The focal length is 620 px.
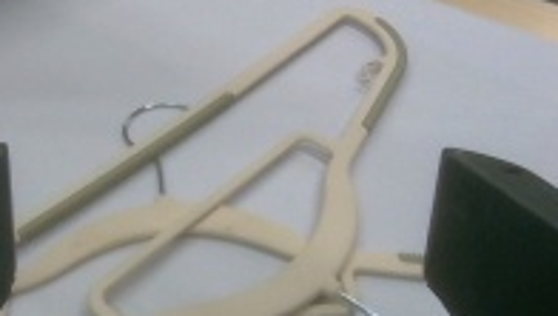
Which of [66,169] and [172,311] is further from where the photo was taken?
[66,169]

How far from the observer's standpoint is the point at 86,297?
0.259m

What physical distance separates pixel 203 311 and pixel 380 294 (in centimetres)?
7.7

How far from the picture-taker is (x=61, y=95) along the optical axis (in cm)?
35.7

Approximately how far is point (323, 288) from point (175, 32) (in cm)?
22.2

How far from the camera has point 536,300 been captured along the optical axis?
3.32 inches

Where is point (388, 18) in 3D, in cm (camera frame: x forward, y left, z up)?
(45.0, -7.4, 9.8)

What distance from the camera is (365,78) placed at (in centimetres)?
39.6

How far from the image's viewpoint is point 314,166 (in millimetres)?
334

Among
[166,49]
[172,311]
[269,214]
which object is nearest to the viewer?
[172,311]

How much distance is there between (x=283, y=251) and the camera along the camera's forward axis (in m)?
0.288

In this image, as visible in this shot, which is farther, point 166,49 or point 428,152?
point 166,49

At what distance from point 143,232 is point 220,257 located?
38mm

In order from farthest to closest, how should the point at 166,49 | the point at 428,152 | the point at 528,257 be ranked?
the point at 166,49, the point at 428,152, the point at 528,257

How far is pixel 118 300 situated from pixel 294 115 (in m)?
0.155

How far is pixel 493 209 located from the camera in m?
0.092

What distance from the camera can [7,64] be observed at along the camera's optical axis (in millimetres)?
375

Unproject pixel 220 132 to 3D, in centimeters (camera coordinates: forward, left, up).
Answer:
(34.7, 3.4, 1.4)

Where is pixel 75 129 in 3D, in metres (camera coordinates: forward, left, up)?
(0.336, 0.115, 0.016)

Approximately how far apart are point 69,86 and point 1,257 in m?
0.297

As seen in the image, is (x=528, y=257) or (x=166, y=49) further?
(x=166, y=49)

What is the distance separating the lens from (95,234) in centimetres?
28.1

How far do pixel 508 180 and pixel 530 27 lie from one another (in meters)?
0.437
